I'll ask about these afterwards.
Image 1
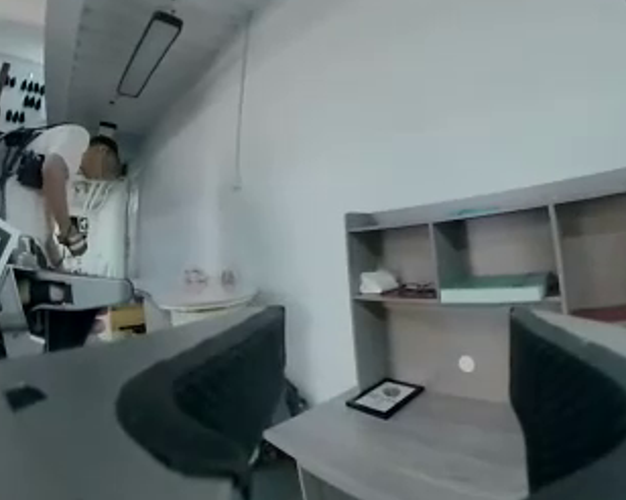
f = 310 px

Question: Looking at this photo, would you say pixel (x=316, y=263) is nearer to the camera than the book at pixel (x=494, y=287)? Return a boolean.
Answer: false

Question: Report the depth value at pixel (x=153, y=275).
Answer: 330.9 cm

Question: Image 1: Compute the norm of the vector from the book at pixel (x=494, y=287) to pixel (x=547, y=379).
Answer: 64.6 cm

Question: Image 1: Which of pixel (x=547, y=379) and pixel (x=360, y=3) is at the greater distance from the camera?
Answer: pixel (x=360, y=3)

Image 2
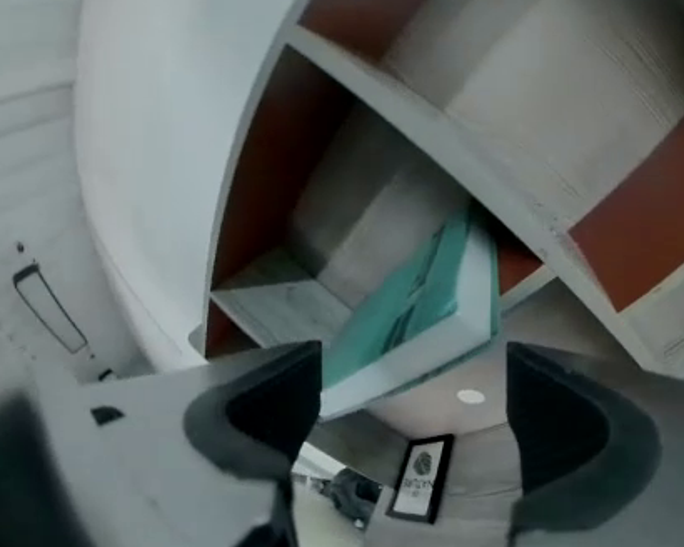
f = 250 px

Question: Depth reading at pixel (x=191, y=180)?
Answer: 47.2 cm

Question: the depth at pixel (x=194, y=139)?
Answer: 40.7 cm

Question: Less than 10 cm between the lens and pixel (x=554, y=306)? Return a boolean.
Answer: false

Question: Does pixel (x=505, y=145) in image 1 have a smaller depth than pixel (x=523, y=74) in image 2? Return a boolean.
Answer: false

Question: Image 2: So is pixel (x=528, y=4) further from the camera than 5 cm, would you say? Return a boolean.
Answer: true

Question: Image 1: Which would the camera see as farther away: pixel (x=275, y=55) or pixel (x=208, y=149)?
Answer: pixel (x=208, y=149)

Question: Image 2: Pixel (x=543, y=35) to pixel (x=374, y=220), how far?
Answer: 26.5 cm

